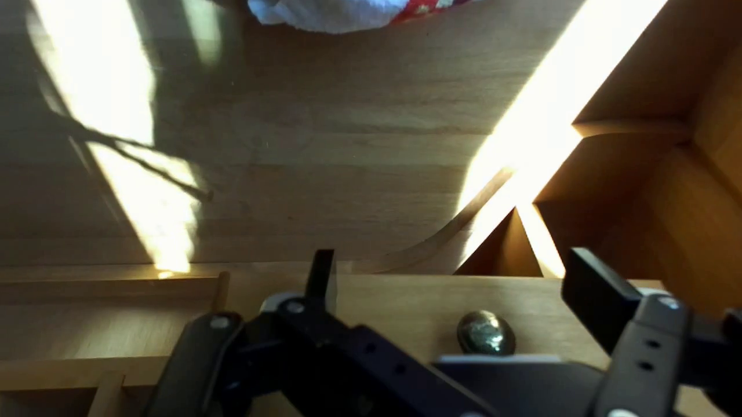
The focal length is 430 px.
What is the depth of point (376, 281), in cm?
17.5
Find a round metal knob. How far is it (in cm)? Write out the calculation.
Location: (485, 335)
Edge pixels: (456, 330), (514, 334)
Size in the image = sqrt((514 - 456)**2 + (334 - 330)**2) = 58 px
Actual size ~ 2.1 cm
Depth = focal length * actual size / size in the image = 430 * 2.1 / 58 = 15.6 cm
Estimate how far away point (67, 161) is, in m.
0.32
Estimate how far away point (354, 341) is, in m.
0.09
